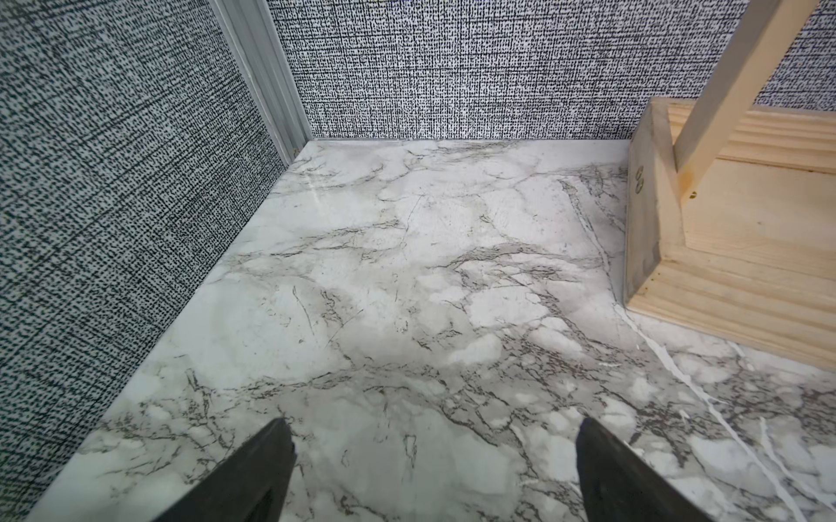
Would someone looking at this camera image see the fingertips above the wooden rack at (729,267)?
No
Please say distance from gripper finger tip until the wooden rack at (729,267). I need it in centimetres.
Approx. 19.6 cm
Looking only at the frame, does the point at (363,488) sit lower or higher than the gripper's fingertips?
Lower
